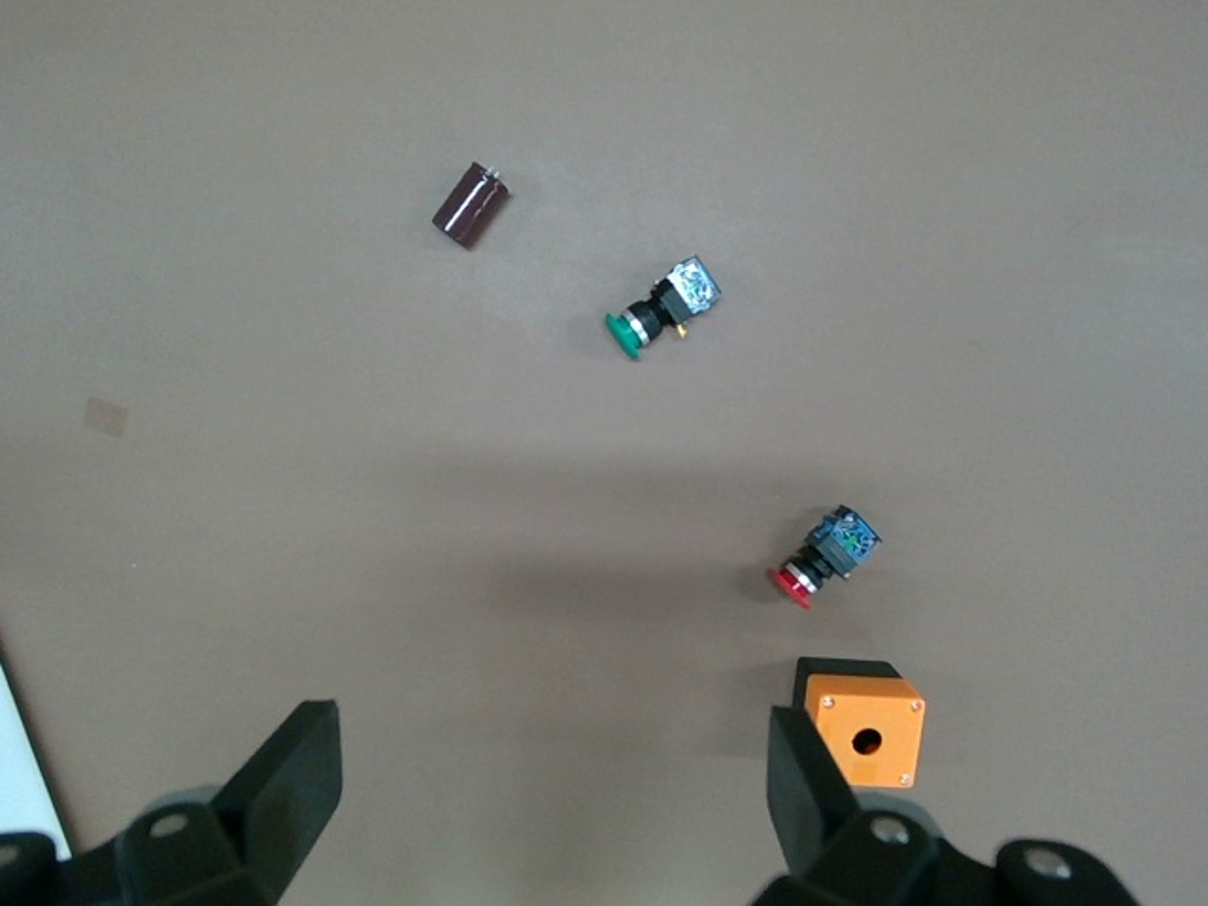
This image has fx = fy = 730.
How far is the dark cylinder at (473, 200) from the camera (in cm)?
49.9
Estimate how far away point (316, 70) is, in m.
0.503
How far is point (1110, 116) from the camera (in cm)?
51.2
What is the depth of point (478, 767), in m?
0.593
